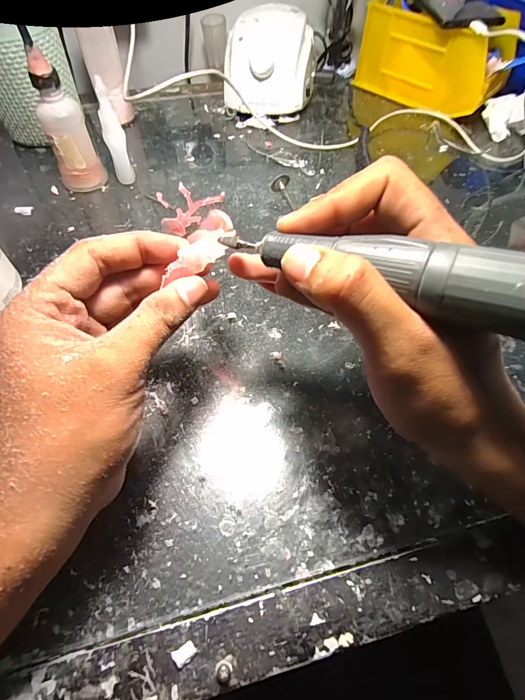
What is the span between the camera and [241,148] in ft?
1.38

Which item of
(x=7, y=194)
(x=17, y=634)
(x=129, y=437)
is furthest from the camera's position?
(x=7, y=194)

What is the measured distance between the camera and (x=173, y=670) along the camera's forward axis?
173 mm

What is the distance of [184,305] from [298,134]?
357mm

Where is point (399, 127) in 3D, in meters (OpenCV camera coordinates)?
(0.170, -0.276, 0.454)

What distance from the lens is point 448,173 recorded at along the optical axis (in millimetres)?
403

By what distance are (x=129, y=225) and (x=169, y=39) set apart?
0.34m

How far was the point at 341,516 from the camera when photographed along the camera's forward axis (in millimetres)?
209

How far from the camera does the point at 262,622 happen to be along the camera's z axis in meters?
0.18

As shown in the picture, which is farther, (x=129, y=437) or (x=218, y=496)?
(x=218, y=496)

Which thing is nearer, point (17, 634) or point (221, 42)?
point (17, 634)

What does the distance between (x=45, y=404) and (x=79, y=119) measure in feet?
1.00

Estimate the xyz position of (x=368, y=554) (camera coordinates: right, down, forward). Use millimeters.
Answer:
(59, 114, 202)

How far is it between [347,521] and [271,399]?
88mm

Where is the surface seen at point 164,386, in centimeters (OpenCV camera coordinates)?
(-6.8, 2.5, 25.2)

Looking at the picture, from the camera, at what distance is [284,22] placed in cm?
42.9

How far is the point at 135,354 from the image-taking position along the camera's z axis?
0.515 ft

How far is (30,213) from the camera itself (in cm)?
34.6

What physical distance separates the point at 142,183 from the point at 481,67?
1.295 feet

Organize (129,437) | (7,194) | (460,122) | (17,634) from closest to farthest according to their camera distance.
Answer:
(129,437) → (17,634) → (7,194) → (460,122)

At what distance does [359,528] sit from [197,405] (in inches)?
4.94

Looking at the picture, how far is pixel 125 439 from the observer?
153 millimetres

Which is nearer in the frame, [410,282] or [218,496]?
[410,282]
